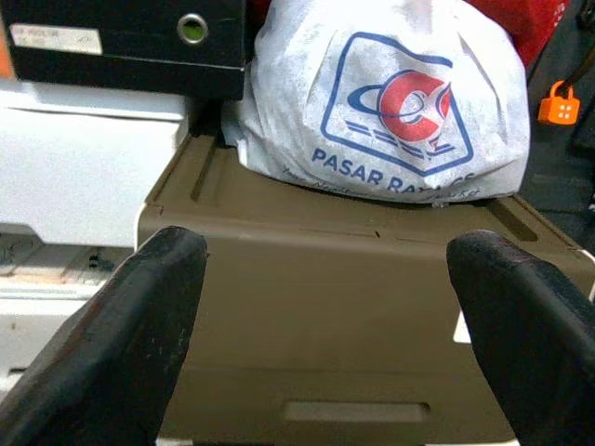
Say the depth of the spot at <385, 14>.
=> 33.4 cm.
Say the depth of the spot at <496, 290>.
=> 7.8 cm.
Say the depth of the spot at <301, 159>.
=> 36.5 cm.
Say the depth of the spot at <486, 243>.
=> 8.6 cm.
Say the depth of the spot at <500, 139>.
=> 37.7 cm.
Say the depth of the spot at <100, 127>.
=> 35.2 cm.
